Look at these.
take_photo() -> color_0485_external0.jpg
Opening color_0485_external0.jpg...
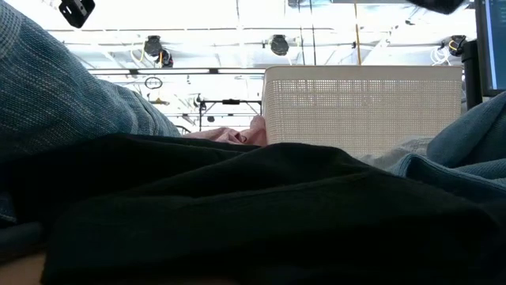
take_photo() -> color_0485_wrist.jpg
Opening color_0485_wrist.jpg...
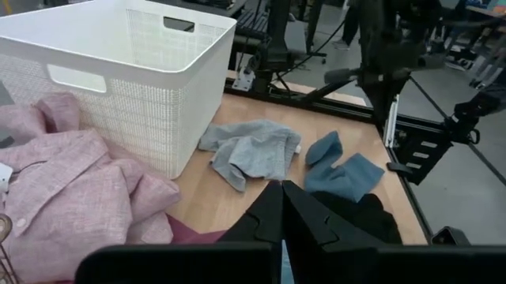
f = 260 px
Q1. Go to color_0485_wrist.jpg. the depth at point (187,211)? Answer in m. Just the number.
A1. 0.417

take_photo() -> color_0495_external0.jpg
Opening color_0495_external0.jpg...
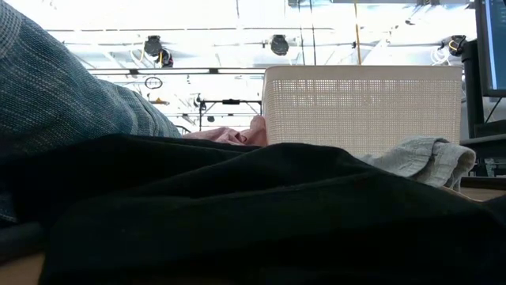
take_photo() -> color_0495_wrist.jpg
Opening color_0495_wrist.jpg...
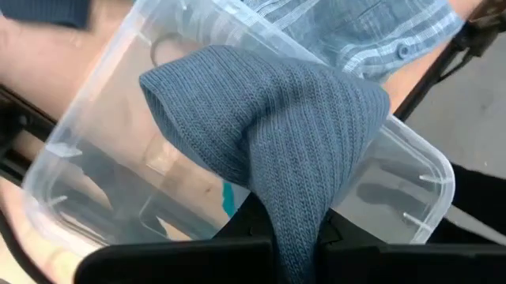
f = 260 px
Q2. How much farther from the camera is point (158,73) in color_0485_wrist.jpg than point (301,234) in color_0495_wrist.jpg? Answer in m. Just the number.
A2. 0.248

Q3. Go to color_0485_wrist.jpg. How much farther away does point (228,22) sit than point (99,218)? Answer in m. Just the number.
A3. 0.334

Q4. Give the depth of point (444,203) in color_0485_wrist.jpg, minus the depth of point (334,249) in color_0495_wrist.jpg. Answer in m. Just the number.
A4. 1.868

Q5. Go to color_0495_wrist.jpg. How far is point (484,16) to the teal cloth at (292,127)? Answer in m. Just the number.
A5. 0.388

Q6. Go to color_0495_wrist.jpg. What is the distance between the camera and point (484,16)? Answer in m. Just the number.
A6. 0.315

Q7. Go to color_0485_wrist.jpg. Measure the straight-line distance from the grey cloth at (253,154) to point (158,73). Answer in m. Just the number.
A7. 0.247

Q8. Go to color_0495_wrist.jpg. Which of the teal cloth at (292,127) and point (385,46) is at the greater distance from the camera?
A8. point (385,46)

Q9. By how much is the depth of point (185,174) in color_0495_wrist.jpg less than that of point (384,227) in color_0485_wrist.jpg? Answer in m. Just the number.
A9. 0.109

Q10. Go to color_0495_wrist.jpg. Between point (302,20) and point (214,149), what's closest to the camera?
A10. point (214,149)

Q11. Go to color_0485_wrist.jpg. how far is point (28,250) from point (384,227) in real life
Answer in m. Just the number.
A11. 0.483

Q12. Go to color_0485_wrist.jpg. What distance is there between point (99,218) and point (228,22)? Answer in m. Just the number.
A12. 0.512

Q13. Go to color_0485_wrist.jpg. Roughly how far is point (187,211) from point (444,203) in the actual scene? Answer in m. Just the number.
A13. 2.183

